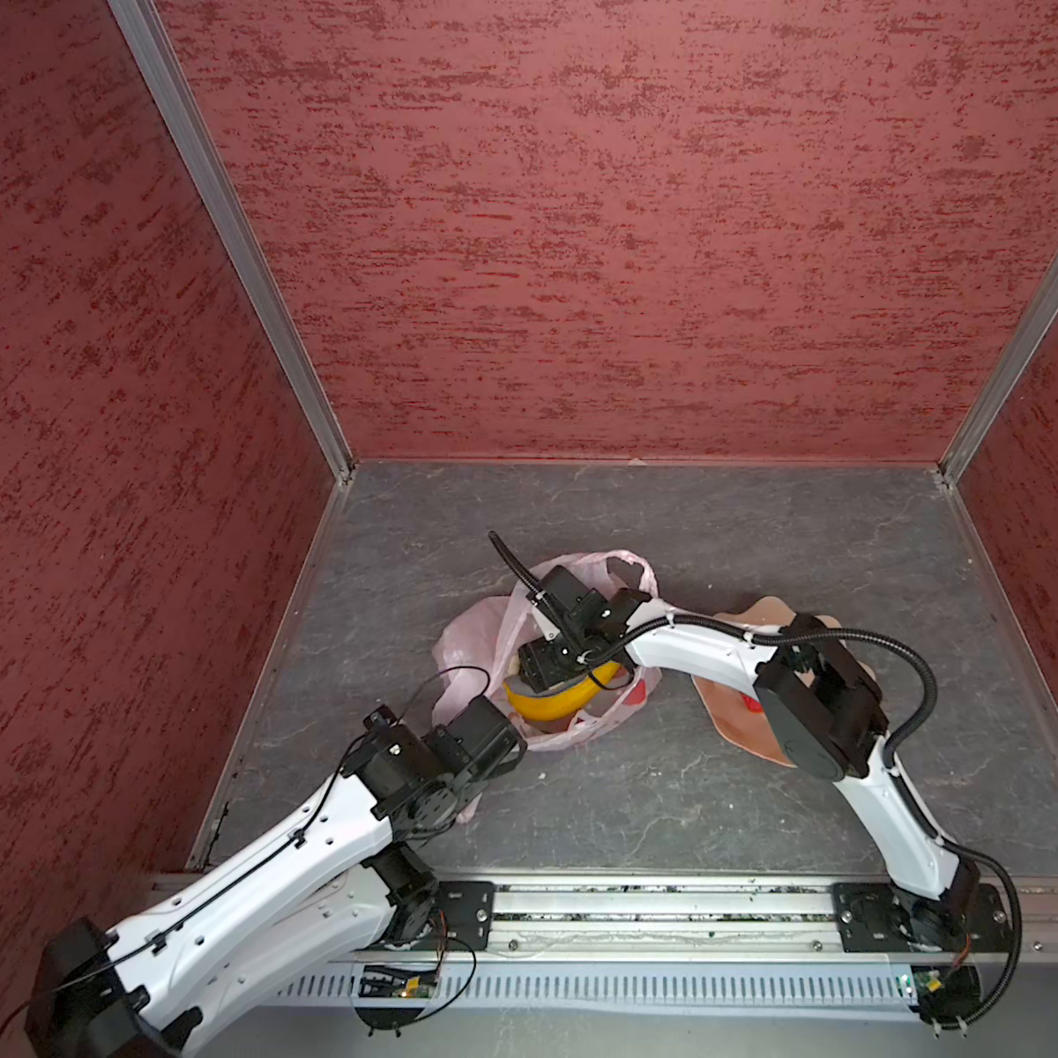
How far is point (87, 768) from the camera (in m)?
0.677
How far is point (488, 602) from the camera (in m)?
0.928
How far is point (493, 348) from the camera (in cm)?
106.8
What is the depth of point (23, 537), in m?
0.601
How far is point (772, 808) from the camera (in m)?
0.843
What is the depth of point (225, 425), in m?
0.912
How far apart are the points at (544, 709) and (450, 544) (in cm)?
36.8
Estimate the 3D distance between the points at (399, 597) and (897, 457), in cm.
97.5
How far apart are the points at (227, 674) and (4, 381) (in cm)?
48.6
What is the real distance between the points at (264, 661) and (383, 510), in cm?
31.5
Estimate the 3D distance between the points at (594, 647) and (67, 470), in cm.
56.9
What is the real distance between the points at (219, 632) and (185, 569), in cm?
12.1
